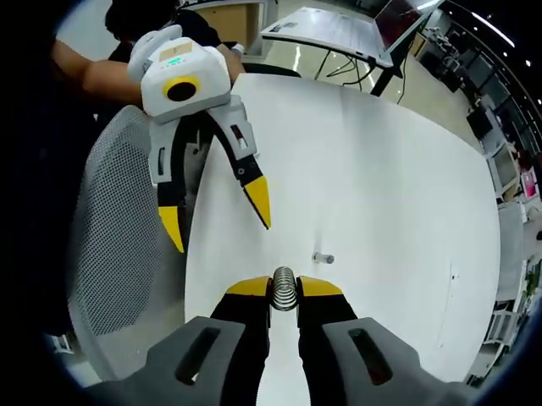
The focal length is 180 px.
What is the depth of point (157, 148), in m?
0.13
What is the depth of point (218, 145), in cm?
30.0
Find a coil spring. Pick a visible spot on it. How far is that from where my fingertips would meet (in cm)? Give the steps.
Where the fingertips would meet: pixel (282, 284), depth ≈ 12.5 cm
Coil spring: pixel (284, 295), depth ≈ 9.5 cm
Ahead = object depth − fingertip depth = 9.5 − 12.5 = -3.0 cm
Right of the fingertips ≈ 0.0 cm
Down from the fingertips ≈ -0.7 cm
Total distance = √(ahead² + right² + down²) = √((-3.0)² + 0.0² + (-0.7)²) = 3.1 cm
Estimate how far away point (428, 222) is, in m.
0.29
